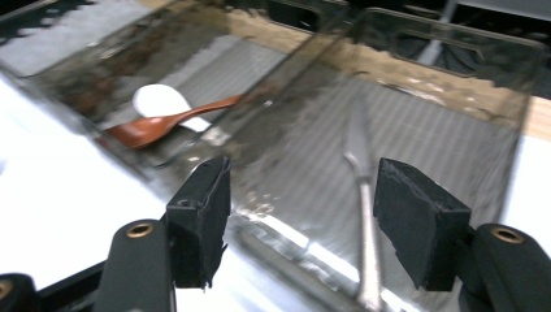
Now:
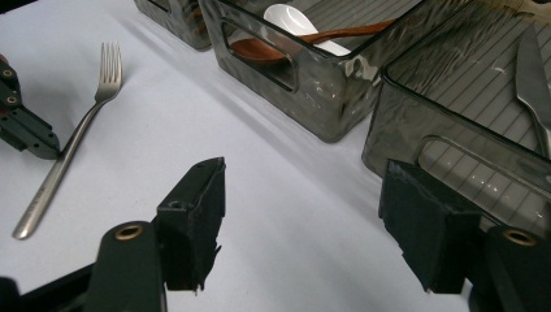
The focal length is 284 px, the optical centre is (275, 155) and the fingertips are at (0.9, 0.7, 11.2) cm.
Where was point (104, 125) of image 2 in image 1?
out of view
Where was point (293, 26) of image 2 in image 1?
[163, 106]
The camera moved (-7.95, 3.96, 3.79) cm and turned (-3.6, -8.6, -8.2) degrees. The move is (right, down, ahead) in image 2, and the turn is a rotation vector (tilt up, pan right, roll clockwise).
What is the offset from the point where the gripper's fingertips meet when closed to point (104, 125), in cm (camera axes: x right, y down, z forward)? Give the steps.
Same point in image 1: out of view, so can't triangulate
Depth by eye: about 25.1 cm
Right of the camera: about -15.3 cm
Down from the camera: about -2.7 cm
From the fingertips = (right, down, depth) - fingertips = (-15.3, -2.7, 25.1) - (0.9, 0.7, 11.2) = (-16.2, -3.4, 13.9) cm
Is that point where the fingertips would close? no
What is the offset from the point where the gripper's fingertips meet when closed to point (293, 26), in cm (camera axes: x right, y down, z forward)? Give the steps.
Same point in image 1: (163, 106)
Lens distortion: small
Without the rotation = (163, 106) rotated by (3.6, 8.6, 8.2) degrees = (217, 78)
Parallax in x = 217 - 293 = -76 px
Pixels from centre = 217 - 275 = -58 px
Depth = (focal length * move right - pixels from centre * move ahead) / parallax = (284 * (-7.95) - (-58) * 3.79) / (-76) = (-2257.8 - (-219.82)) / (-76) = -2037.98 / (-76) = 26.8 cm
Right of the camera = (x - centre x) * depth / focal length = (293 - 275) * 26.8 / 284 = 1.7 cm
Down from the camera = (y - centre y) * depth / focal length = (26 - 155) * 26.8 / 284 = -12.2 cm
From the fingertips = (right, down, depth) - fingertips = (1.7, -12.2, 26.8) - (0.9, 0.7, 11.2) = (0.8, -12.9, 15.6) cm
Is that point where the fingertips would close? no
